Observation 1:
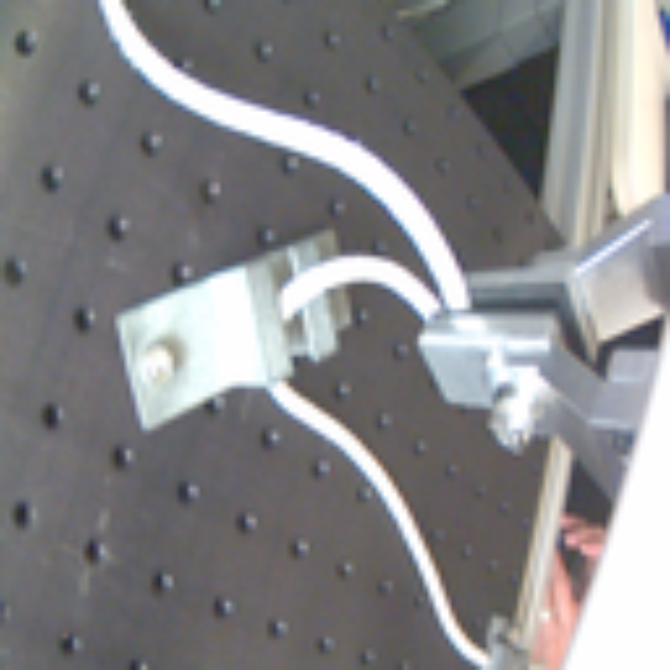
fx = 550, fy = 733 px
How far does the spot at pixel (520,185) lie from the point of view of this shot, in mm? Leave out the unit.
302
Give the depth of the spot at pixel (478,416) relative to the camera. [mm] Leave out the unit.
272
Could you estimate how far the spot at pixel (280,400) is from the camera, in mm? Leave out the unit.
202
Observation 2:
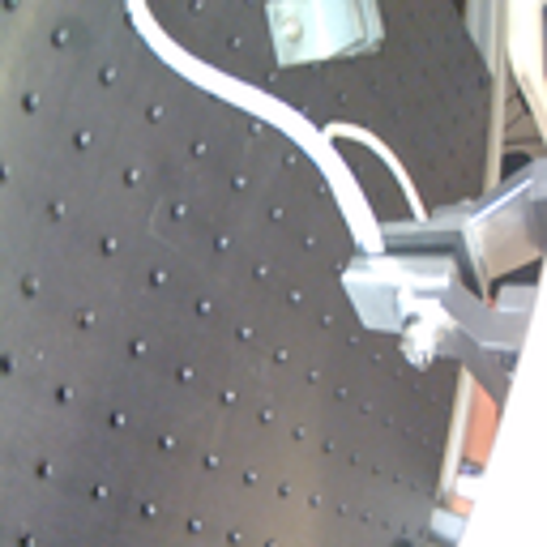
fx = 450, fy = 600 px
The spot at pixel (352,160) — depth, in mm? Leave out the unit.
271
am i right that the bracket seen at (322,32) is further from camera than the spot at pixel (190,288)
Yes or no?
yes
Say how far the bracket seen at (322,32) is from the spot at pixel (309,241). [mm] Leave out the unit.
94
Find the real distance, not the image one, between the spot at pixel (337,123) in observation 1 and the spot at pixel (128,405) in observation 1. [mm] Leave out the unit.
120
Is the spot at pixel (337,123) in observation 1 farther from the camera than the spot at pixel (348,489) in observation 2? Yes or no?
no
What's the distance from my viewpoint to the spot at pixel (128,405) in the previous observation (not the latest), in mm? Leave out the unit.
169
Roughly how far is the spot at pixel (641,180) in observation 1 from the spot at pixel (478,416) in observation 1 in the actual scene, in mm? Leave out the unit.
336
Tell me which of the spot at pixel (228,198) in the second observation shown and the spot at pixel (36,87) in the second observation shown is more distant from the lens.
spot at pixel (228,198) in the second observation shown
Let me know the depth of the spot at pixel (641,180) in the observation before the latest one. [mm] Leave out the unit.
474
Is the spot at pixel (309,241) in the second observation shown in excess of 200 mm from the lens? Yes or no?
yes
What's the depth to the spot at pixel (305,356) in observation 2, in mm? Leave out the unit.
244
